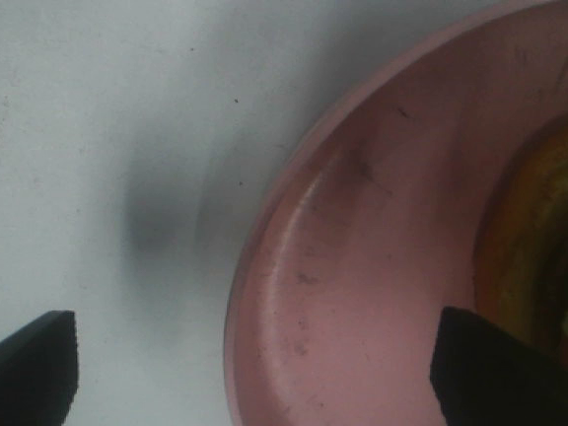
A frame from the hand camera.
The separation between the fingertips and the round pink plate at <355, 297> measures 1.8 inches.
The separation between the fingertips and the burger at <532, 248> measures 3.5 inches.
